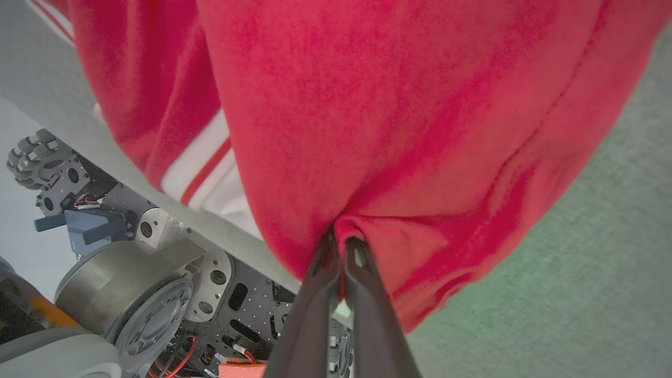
Q: Between the surface at [198, 115] and the surface at [182, 55], how far is it, in cm?
A: 2.2
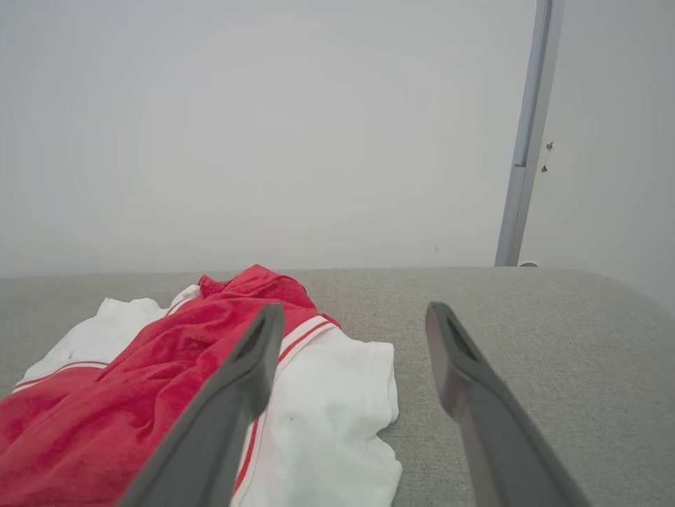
Q: Between the surface at [353, 151] and the garment @ [143, 388], how far is it, in cm?
A: 41.5
